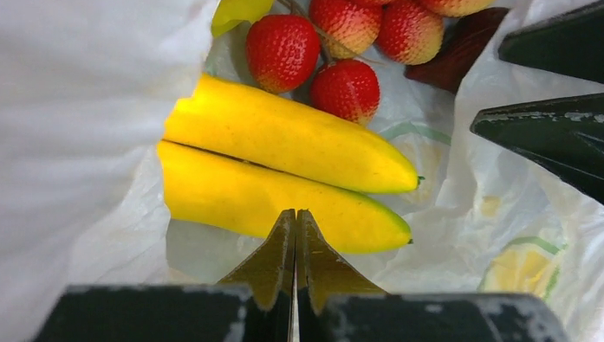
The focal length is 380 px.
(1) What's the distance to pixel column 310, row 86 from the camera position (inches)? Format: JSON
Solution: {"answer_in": 7.9}
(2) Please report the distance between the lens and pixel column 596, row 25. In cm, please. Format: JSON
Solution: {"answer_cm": 15.3}
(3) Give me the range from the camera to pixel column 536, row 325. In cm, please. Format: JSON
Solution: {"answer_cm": 3.3}
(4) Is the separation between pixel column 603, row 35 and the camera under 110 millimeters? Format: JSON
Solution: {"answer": false}
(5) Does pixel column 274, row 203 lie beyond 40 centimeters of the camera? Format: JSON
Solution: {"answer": false}
